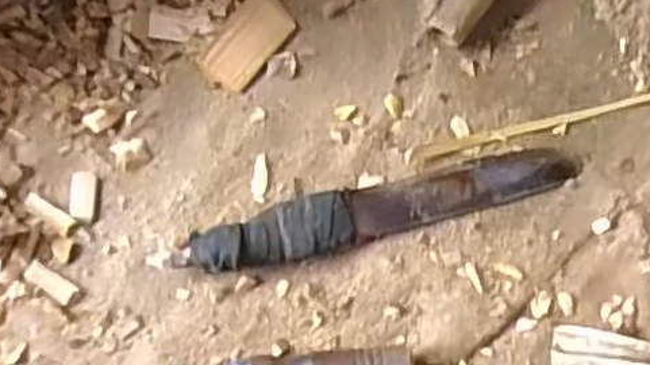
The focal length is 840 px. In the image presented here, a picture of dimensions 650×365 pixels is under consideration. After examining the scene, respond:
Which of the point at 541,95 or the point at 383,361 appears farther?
the point at 541,95

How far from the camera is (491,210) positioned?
556 millimetres

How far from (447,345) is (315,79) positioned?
0.193m

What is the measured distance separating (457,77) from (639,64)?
0.406 feet

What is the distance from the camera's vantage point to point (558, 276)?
551mm

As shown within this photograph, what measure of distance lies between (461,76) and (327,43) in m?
0.093

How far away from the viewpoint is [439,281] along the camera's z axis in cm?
54.7

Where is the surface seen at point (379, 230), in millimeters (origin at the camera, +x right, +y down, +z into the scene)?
(35, 31, 544)

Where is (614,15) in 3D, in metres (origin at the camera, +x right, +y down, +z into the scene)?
(0.197, -0.114, 0.574)

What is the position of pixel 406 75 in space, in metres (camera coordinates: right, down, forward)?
(0.055, -0.073, 0.566)

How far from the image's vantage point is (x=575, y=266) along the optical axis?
0.553 metres

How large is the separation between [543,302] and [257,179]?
0.200m

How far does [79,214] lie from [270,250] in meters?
0.128

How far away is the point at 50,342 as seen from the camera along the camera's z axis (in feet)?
1.735

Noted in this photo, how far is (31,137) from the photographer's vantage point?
0.547 meters

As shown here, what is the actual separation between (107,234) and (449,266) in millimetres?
222

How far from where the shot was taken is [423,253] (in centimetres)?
54.8

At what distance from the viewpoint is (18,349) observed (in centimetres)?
52.7

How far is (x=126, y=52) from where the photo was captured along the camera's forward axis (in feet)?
1.819

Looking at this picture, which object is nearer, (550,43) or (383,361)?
(383,361)
